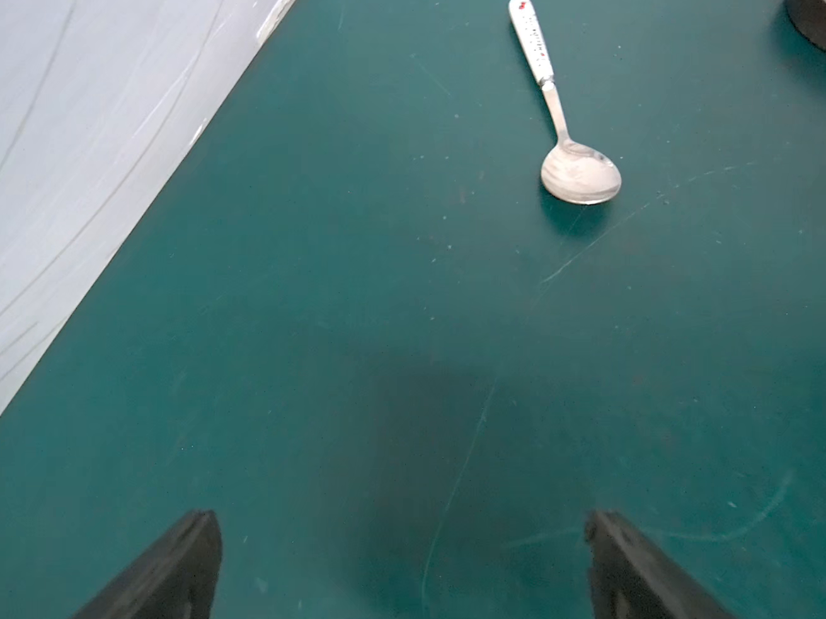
[request] How much approach distance remains between the fingertips and the whole spoon at (579,175), in cm?
[reply] 14.7 cm forward.
[request] Is the whole spoon at (579,175) right of the gripper or left of it?
[reply] Right for the whole spoon at (579,175).
[request] gripper cam: up or down to line up with the whole spoon at (579,175)?
[reply] Camera frame says up.
